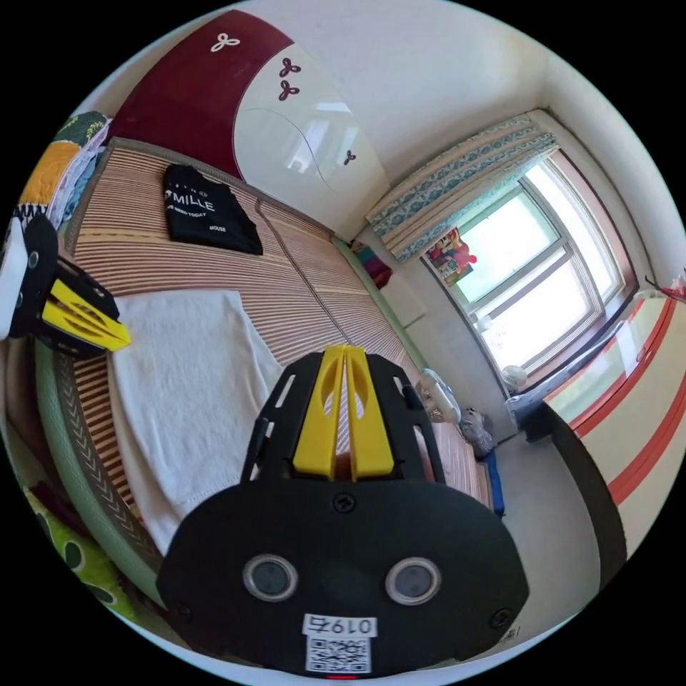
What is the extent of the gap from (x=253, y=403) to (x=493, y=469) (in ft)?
7.96

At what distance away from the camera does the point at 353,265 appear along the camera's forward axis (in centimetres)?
186.7

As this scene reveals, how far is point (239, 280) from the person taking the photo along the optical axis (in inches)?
23.05

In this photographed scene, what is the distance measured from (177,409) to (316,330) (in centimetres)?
57.3

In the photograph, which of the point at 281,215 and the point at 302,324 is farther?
the point at 281,215

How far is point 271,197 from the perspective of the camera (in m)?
1.02

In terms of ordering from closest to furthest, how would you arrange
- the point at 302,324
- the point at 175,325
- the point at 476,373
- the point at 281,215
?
the point at 175,325 → the point at 302,324 → the point at 281,215 → the point at 476,373

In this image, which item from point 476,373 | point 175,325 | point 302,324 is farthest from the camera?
point 476,373

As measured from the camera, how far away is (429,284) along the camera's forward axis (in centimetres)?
199.0

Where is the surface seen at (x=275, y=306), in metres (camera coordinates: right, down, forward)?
(-0.243, -0.143, 0.663)

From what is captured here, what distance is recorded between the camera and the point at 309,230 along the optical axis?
1.45m

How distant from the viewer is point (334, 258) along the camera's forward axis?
155.1 cm

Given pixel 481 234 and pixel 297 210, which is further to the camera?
pixel 481 234

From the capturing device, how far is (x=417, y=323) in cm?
209.0

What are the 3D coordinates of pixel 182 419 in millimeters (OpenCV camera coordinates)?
(-262, 115, 247)

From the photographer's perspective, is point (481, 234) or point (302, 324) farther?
point (481, 234)

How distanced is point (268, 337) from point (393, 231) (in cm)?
187.9

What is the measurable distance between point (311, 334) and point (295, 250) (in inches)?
24.43

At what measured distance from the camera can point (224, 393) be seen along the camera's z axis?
323mm

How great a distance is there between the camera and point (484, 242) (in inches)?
75.89

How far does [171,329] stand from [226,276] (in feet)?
1.04

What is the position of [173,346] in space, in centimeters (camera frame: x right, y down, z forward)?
(-31.2, -0.1, 28.4)

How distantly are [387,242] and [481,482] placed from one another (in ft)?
8.33
